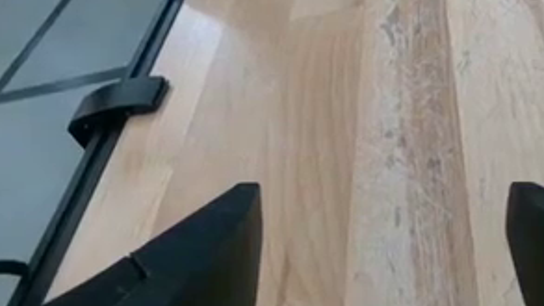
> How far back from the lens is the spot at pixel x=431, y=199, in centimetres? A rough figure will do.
23 cm.
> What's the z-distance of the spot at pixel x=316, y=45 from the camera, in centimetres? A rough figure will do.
I'd estimate 33 cm.
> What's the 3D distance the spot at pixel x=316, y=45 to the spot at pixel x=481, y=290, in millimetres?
Approximately 176 mm.
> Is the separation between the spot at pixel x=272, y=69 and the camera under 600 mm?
yep
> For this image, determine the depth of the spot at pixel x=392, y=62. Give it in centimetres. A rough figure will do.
I'd say 30 cm.
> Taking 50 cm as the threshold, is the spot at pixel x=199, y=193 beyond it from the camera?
nope
